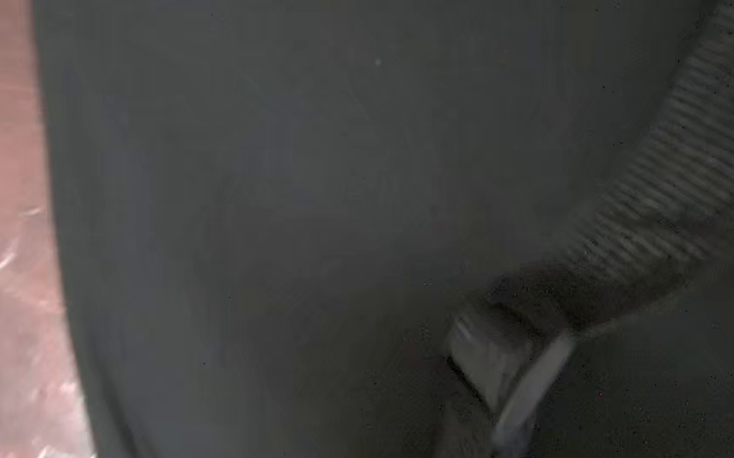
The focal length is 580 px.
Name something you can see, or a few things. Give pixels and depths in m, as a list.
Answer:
- black bag [436, 105]: 0.111 m

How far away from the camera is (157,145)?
123 mm

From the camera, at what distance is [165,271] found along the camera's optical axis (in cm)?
12.3

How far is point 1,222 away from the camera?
0.446 ft

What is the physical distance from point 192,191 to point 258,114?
1.9cm

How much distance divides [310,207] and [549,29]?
0.054 meters

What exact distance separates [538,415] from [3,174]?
0.122m

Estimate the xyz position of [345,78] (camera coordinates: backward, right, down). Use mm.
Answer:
(-114, -3, -25)

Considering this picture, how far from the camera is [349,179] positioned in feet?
0.374

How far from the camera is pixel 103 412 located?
12.7 centimetres

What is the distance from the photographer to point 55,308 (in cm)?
13.4

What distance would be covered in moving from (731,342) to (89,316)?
129 millimetres

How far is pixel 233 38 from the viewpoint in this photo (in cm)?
11.9

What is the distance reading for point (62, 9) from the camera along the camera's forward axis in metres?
0.128

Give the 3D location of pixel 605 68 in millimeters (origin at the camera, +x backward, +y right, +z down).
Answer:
(-106, 44, -27)
